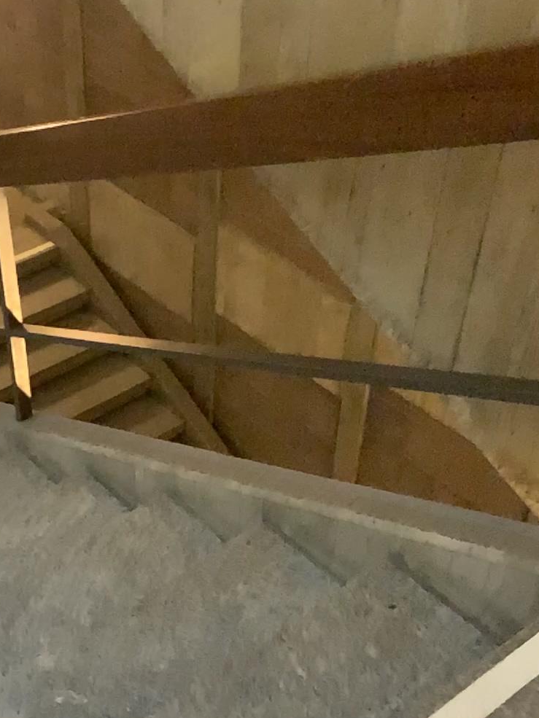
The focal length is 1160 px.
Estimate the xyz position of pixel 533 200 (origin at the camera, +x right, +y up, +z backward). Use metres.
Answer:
(0.39, 0.24, -1.80)

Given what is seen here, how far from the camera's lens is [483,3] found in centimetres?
173

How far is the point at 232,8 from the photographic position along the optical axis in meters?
2.13

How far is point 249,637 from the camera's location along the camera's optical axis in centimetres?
202

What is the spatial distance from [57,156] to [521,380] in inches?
42.0

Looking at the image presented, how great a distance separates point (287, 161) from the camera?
6.59 ft

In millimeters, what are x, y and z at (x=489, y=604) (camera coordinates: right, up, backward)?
(363, -405, -1904)

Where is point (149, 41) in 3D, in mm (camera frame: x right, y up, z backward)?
(-238, 624, -2359)

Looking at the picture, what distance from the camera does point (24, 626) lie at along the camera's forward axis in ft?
7.37

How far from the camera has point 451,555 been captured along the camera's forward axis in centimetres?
196

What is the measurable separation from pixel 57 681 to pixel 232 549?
0.50 meters

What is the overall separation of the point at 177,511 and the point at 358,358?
626 millimetres

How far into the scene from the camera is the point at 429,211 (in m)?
1.97

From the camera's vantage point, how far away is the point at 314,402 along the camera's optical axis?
2.42 meters

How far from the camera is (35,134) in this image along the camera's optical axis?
246 centimetres
